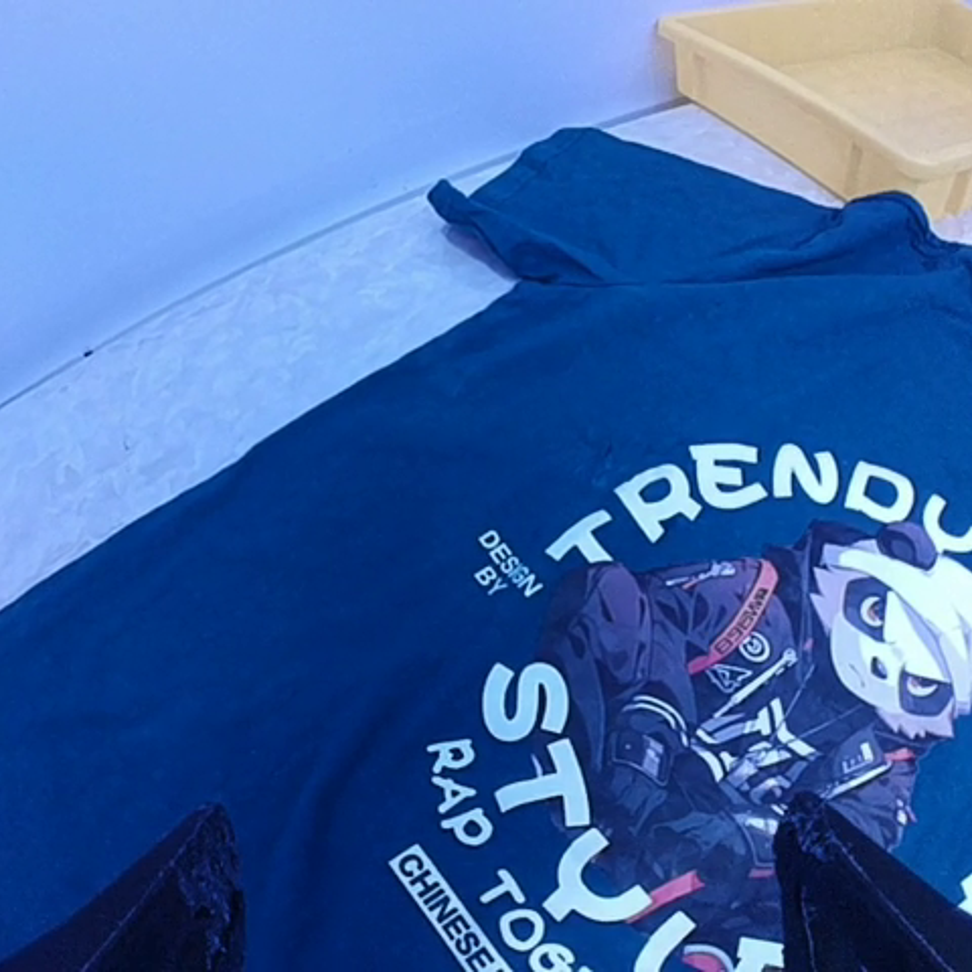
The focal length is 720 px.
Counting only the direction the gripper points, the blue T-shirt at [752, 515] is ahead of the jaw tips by 16.9 cm.
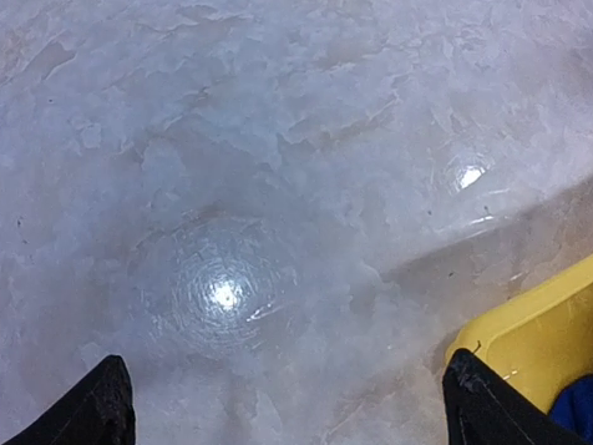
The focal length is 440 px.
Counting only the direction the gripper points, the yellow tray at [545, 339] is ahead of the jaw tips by 7.7 cm.
